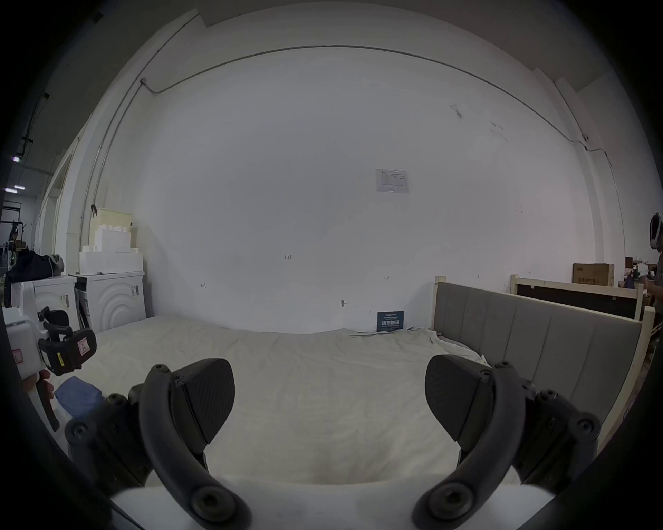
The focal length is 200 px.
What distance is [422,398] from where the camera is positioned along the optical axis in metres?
0.48

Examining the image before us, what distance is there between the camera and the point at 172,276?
1.22m

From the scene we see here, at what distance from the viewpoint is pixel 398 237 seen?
3.951 feet

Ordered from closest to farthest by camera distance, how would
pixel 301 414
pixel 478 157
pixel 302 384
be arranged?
pixel 301 414
pixel 302 384
pixel 478 157

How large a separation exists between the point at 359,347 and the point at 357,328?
288mm

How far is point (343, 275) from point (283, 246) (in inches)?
16.46

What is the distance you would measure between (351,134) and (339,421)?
1553 mm

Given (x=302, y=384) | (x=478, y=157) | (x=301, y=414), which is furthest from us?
(x=478, y=157)

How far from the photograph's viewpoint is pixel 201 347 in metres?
0.78

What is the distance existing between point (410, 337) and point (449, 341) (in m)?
0.23

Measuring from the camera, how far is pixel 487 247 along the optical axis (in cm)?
119.6

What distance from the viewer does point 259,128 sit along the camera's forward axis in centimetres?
119.3

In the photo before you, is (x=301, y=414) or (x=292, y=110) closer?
(x=301, y=414)

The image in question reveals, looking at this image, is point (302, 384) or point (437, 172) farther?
point (437, 172)

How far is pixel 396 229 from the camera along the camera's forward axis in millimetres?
1203

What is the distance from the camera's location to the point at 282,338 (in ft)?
3.41

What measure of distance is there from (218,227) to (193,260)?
0.32 m

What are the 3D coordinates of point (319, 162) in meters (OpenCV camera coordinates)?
(-0.083, -0.690, 1.196)

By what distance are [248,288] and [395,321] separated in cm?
98.8

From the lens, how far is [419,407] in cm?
43.8

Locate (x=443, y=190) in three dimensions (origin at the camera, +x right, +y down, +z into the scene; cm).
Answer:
(79.9, -53.8, 119.2)

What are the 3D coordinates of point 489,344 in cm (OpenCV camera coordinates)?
(61.5, 31.0, 56.3)
